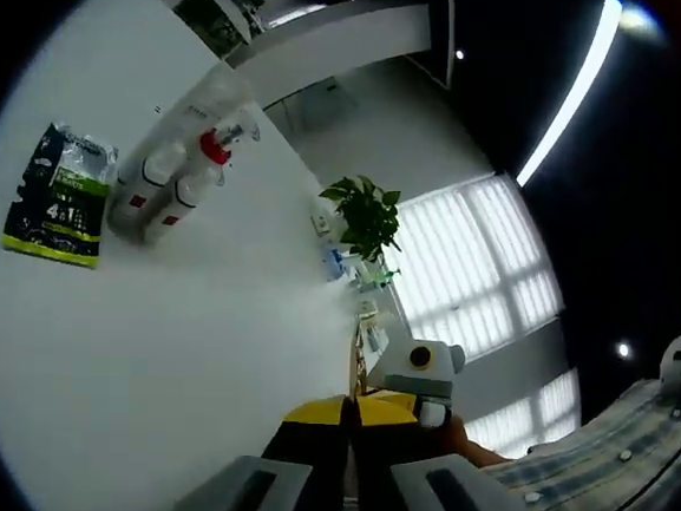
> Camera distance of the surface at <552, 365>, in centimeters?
178 centimeters.
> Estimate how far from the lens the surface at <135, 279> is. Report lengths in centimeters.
19 centimeters.
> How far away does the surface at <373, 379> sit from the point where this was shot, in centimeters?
26 centimeters.
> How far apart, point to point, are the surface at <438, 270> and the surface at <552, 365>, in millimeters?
1774 millimeters.
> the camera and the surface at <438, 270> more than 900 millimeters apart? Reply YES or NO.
YES.
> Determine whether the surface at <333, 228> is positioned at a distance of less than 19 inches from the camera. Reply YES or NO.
NO.
